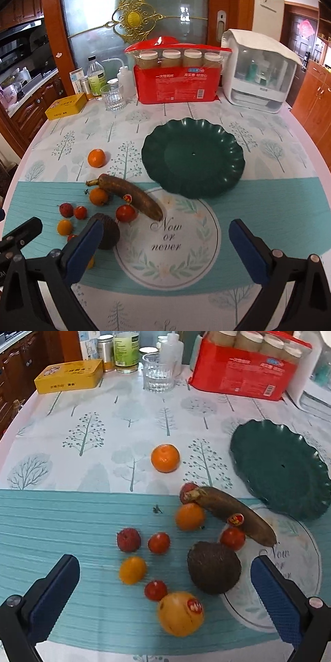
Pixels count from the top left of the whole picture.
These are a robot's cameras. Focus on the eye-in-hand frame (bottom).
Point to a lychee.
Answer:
(128, 539)

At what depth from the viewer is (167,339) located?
44.4cm

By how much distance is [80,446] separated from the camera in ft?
1.18

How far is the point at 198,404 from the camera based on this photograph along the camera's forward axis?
456 millimetres

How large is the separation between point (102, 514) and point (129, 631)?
0.17m

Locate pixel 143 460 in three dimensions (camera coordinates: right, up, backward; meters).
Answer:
(-0.037, 0.062, -0.353)

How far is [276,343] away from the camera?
1.145ft

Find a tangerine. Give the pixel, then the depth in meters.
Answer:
(164,457), 0.319 meters

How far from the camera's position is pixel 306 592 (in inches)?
9.86

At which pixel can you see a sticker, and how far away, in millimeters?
(195, 606), 199 millimeters

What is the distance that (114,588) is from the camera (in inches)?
9.60

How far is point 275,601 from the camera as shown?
7.9 cm

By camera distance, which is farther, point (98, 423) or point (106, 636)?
point (98, 423)

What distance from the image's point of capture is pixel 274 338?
13.67 inches

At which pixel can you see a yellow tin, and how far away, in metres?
(68, 376), 0.435 metres

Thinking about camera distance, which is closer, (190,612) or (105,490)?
(190,612)

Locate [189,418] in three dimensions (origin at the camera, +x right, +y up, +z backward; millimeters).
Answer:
(52, 167, -424)

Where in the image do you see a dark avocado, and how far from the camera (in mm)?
(214,567), 222 mm

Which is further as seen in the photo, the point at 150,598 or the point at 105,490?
the point at 105,490

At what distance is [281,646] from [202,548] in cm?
19.9

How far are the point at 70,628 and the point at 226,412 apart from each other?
0.51 m

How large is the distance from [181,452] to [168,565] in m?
0.20

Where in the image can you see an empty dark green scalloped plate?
[279, 469]
